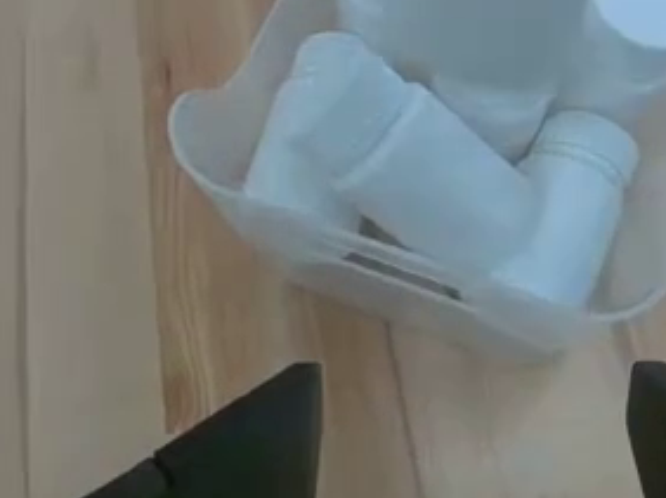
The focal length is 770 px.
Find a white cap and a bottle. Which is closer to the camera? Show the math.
White cap: at (582, 135), depth ≈ 24.9 cm
Bottle: at (409, 164), depth ≈ 21.3 cm
Depths: 21.3 < 24.9
Answer: bottle
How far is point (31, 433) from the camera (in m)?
0.247
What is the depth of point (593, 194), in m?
0.242
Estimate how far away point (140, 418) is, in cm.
25.1
